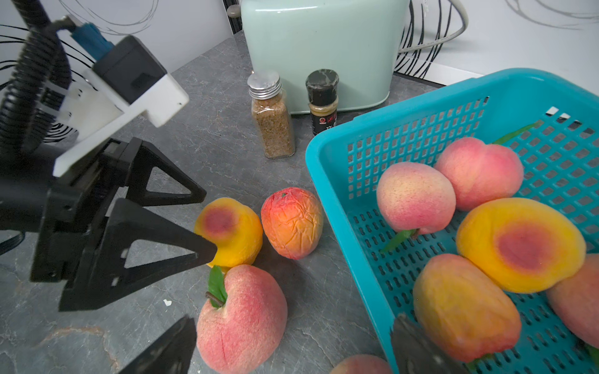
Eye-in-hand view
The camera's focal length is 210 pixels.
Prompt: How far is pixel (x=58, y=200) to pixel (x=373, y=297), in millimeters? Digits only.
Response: 192

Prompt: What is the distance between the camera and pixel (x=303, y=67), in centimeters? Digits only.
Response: 30.6

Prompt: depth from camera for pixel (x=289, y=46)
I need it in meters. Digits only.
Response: 0.289

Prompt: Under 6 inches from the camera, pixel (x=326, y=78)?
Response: No

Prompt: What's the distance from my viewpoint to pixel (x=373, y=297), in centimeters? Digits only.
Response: 12.9

